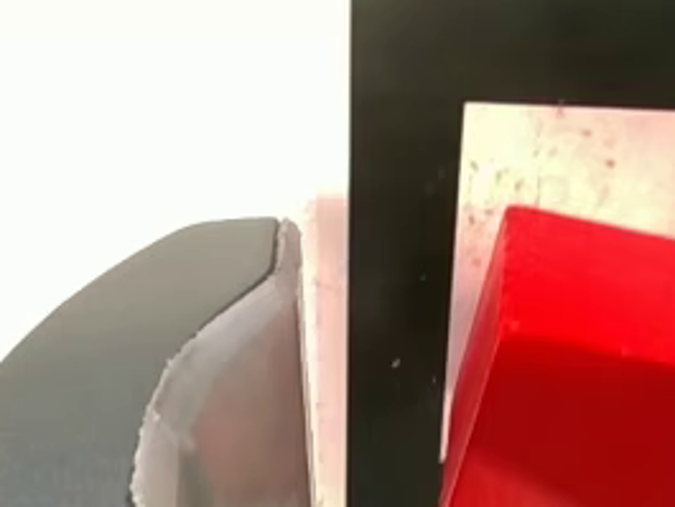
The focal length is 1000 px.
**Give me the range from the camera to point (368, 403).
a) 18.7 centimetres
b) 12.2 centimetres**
a)

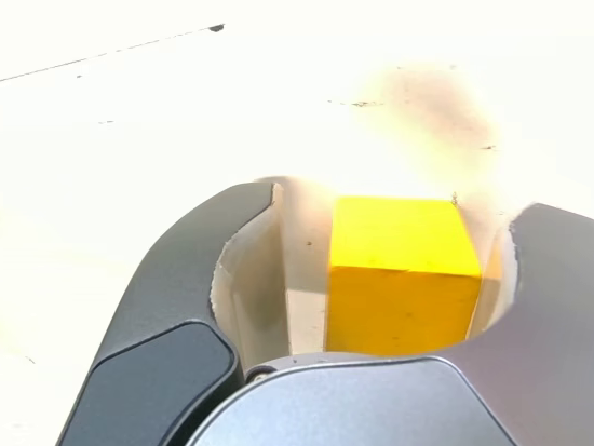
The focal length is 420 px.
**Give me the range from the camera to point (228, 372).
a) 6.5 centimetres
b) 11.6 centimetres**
a)

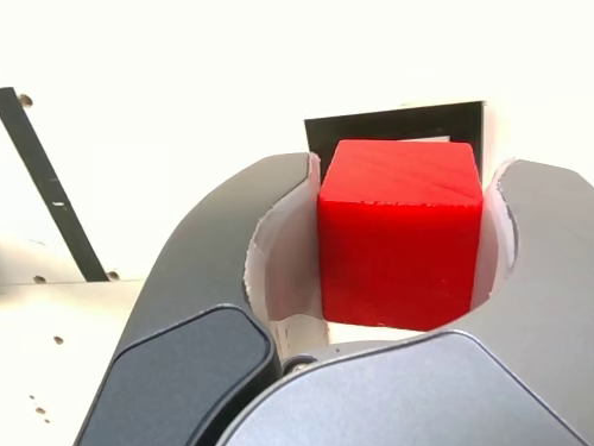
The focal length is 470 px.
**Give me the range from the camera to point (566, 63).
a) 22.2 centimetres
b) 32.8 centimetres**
a)

